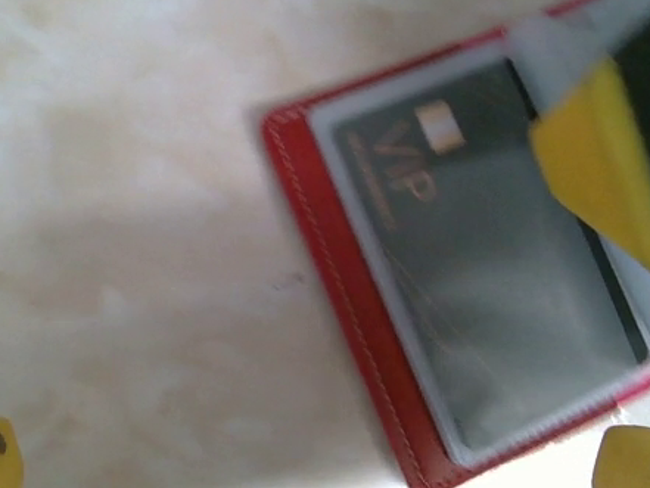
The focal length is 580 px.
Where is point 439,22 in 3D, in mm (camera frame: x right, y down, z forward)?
(31, -60, 157)

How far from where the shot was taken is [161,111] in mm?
145

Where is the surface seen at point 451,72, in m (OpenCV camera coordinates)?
(0.033, -0.045, 0.152)

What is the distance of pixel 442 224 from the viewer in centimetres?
14.8

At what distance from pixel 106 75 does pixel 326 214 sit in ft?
0.22

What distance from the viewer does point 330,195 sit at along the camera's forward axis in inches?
5.80

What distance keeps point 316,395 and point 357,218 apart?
0.05 meters

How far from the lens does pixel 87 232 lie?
14.1cm

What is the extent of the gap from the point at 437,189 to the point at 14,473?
0.11m

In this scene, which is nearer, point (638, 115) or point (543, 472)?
point (638, 115)

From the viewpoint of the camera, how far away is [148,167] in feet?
0.47

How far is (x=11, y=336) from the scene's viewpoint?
137mm

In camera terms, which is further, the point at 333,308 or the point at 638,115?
the point at 333,308

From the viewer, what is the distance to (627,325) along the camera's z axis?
0.15 m

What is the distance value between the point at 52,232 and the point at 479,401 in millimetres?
115

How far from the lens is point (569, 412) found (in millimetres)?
153

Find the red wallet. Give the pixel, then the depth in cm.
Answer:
[350,323], 14.7 cm

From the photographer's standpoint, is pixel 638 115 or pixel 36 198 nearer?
pixel 638 115
